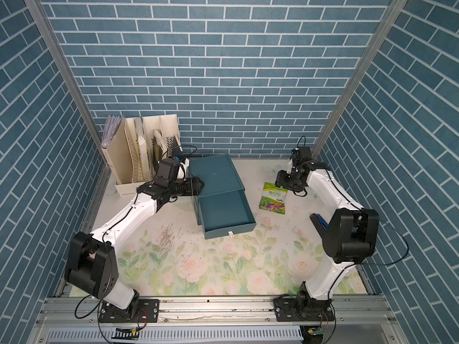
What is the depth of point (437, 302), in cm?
60.6
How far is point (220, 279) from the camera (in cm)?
82.6
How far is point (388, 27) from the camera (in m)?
0.756
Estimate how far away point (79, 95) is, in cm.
94.7
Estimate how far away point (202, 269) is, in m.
0.849
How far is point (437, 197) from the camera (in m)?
0.602
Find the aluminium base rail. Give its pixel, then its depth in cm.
(182, 322), 73.6 cm
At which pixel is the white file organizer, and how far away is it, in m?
(130, 151), 1.041 m
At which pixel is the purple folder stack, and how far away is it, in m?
(113, 123), 0.956 m
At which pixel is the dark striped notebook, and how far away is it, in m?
(171, 141), 1.175 m
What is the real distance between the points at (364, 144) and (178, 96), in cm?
81.4
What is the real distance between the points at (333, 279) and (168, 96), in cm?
91.7
